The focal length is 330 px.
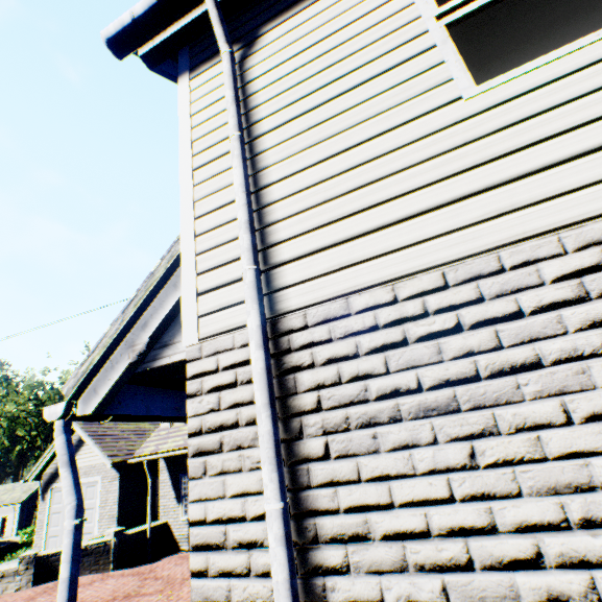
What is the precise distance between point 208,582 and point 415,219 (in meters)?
2.23

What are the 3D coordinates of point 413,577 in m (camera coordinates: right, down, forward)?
(0.47, 1.15, 1.37)

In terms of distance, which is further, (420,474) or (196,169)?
(196,169)

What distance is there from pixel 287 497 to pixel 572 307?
5.14 ft

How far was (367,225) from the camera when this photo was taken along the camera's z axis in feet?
6.56

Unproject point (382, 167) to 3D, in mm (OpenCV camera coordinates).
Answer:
(499, -822, 2094)

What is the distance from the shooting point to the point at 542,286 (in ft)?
5.06

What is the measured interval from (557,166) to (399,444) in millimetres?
1571

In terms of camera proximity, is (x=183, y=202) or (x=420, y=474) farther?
(x=183, y=202)

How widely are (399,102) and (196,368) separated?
2.17m

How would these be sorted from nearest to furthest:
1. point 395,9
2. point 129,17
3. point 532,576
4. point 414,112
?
point 532,576, point 414,112, point 395,9, point 129,17

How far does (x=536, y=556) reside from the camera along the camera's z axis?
1250 millimetres

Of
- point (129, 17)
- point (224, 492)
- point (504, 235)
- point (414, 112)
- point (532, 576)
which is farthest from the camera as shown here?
point (129, 17)

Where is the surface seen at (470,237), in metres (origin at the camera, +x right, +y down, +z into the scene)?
(0.87, -0.33, 1.74)

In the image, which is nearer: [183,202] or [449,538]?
[449,538]

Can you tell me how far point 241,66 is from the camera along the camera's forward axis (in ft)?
9.97

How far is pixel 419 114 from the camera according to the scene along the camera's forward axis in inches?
83.2

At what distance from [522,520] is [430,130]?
6.64 ft

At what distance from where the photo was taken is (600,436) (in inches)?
51.0

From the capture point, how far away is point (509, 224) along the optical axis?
1.69 meters

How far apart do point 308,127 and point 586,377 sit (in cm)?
221

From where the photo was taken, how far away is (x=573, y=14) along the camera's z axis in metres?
3.85

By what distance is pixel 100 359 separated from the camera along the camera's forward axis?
102 inches
